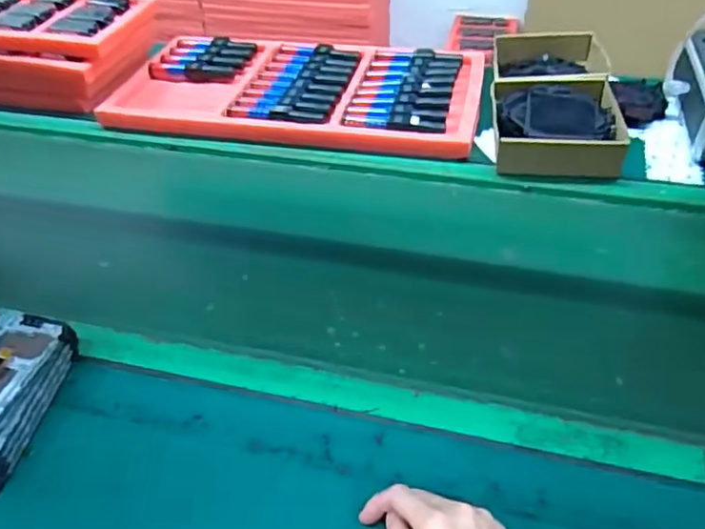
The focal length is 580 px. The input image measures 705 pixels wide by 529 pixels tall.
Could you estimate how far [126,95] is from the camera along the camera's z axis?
93.1cm

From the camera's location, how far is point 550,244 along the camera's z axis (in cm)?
68.8

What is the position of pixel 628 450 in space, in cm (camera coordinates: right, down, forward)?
(22.6, 15.2, 47.1)

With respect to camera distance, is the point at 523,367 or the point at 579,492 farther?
the point at 523,367

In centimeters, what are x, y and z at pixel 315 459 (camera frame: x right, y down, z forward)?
(-3.0, 16.0, 47.3)

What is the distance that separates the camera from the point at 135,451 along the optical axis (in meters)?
0.49

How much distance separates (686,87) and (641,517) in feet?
2.11

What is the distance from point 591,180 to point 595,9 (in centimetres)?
94.0

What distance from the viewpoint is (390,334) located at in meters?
0.60

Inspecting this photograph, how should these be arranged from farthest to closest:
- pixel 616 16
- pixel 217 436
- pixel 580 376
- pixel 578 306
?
pixel 616 16 → pixel 578 306 → pixel 580 376 → pixel 217 436

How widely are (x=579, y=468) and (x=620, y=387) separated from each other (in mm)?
104

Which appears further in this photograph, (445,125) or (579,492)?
(445,125)

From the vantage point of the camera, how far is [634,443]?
0.48 m

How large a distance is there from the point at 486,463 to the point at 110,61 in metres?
0.83

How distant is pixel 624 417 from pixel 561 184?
351mm

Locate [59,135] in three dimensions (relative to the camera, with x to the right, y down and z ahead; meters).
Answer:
(-0.453, -0.199, 0.903)

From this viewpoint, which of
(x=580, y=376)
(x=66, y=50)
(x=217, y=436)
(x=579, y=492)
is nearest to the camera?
(x=579, y=492)

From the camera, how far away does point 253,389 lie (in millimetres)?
529

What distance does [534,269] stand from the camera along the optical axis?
66.6 cm

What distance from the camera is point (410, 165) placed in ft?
2.64

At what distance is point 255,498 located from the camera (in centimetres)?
44.9

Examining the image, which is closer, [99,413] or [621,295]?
[99,413]

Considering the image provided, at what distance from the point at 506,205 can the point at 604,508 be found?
39.5 centimetres
